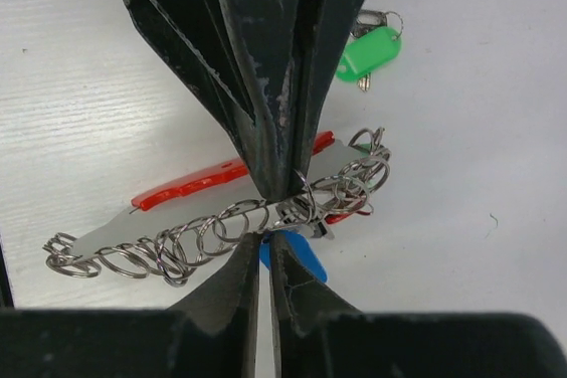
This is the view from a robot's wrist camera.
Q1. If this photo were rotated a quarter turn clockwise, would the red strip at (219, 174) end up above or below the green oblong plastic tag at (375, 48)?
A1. above

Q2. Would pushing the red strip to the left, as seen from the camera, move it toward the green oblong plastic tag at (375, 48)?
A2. no

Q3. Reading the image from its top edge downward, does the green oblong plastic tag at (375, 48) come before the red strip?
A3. yes

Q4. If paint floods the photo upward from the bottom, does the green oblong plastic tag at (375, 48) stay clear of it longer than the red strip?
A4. yes

